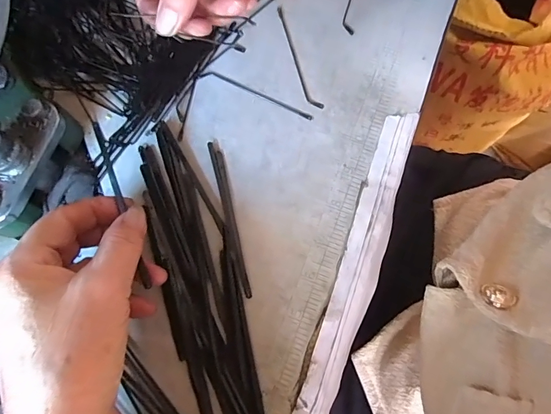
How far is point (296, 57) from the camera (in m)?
0.288
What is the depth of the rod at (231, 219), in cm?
26.0
